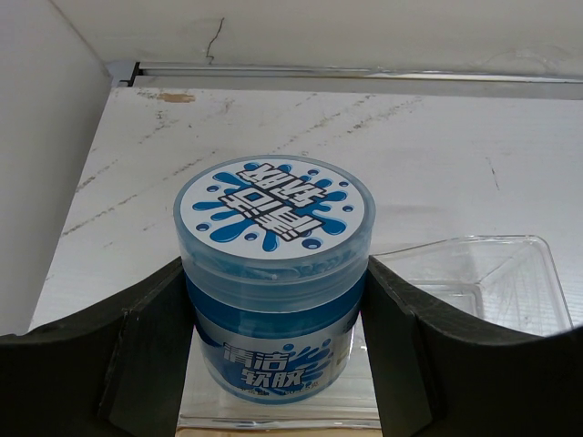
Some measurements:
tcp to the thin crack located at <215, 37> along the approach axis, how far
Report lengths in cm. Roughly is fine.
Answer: 21 centimeters
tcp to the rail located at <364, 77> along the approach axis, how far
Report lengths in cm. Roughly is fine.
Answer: 19 centimeters
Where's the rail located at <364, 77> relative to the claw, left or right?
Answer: Right
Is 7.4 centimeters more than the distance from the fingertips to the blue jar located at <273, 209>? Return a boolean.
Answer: True
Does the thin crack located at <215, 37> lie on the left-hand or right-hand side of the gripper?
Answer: Left
